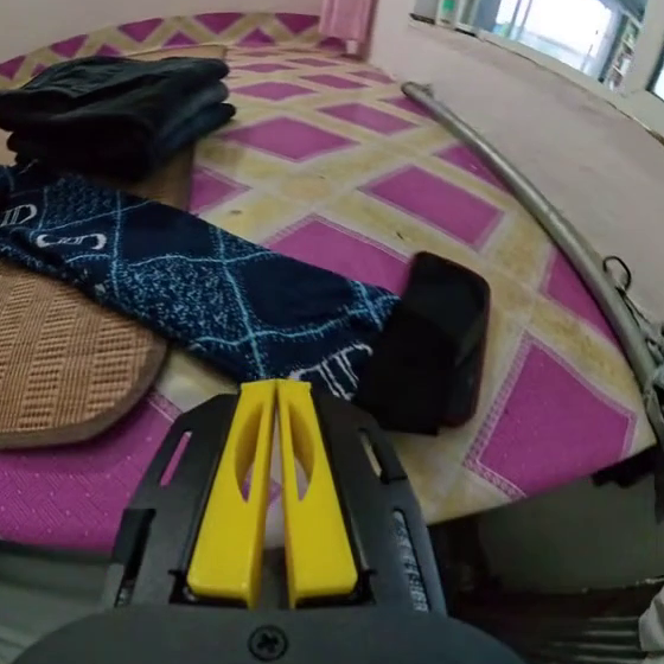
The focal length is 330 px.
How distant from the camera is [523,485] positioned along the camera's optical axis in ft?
0.797

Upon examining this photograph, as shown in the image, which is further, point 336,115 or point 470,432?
point 336,115

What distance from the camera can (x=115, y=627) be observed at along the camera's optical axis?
3.2 cm

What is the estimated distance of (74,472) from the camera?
0.174 metres

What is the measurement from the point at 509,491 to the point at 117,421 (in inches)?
12.36

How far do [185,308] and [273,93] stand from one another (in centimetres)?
76.5

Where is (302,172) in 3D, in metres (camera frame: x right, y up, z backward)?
(-0.035, 0.233, -0.464)

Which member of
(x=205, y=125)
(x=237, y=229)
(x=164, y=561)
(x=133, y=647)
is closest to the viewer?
(x=133, y=647)

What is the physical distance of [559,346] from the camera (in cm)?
35.3

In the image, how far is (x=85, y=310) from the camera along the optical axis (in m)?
0.247

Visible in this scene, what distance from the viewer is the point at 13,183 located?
344 mm

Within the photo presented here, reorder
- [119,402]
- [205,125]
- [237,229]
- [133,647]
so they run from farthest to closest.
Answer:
1. [205,125]
2. [237,229]
3. [119,402]
4. [133,647]

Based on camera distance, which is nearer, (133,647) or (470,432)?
(133,647)

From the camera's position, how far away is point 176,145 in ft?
1.384

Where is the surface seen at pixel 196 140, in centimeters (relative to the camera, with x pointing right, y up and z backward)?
(-21.1, 32.9, -48.8)

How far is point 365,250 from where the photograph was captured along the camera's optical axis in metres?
0.372

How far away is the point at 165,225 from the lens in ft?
1.073

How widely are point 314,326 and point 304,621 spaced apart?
0.810 feet

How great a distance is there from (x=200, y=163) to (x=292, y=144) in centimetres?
16.3

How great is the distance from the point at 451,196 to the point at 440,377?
381 mm

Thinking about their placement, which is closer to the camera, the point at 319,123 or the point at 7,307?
the point at 7,307

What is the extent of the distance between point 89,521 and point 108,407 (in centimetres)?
8.3

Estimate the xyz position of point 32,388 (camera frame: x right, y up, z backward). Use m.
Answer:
(-0.236, -0.036, -0.194)
